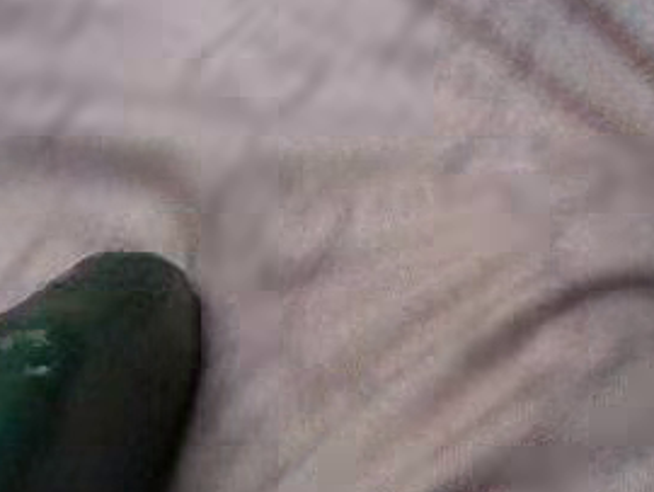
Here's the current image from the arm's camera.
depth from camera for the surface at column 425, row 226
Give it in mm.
Around 98 millimetres.

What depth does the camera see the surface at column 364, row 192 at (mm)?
Around 103 millimetres.

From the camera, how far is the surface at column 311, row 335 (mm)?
Around 96 millimetres.

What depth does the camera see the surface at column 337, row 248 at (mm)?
Around 100 millimetres.

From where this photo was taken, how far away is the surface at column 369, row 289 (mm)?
Around 96 millimetres.

